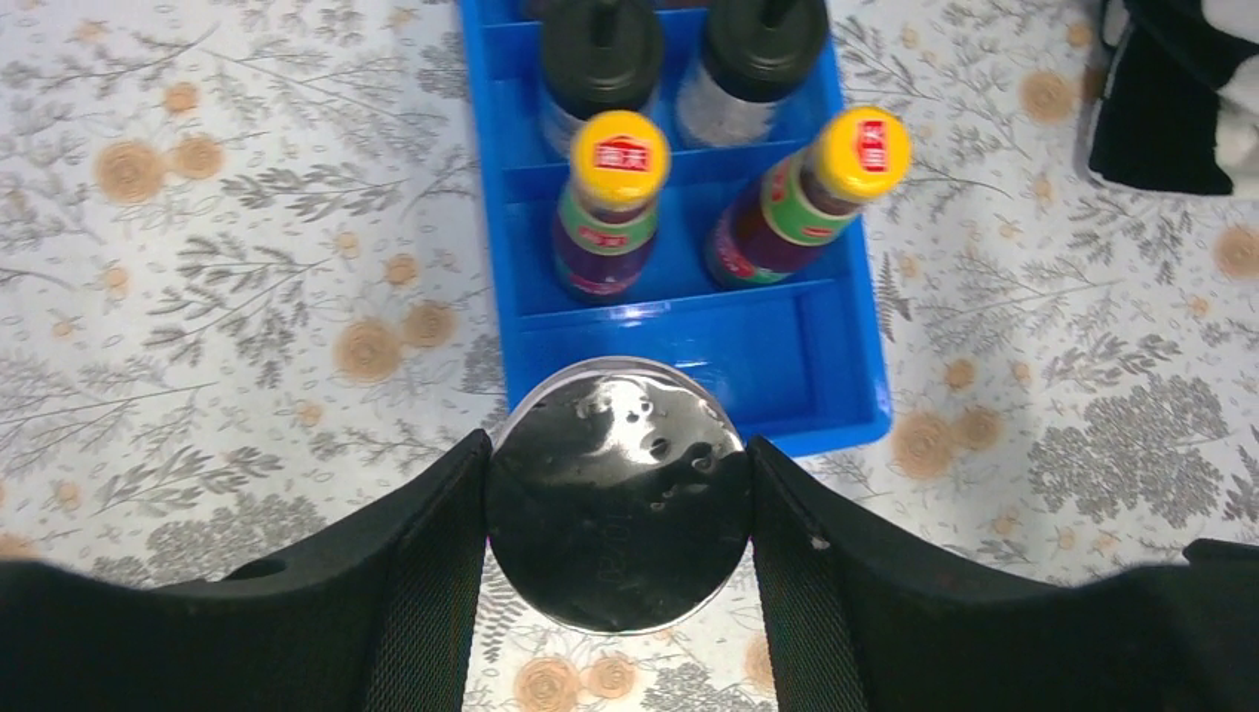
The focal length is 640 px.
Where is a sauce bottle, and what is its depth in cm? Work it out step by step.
Location: (798, 206)
Edge pixels: (778, 163), (836, 236)
Size in the image = √((836 − 778)² + (236 − 163)²) = 93 px
True size ≈ 4.0 cm
Distance = focal length × true size ÷ size in the image = 640 × 4.0 ÷ 93 = 27.5 cm
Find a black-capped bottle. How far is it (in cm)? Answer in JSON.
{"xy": [762, 36], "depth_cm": 30.9}
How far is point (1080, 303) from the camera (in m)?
0.442
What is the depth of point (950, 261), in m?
0.435
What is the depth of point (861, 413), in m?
0.349
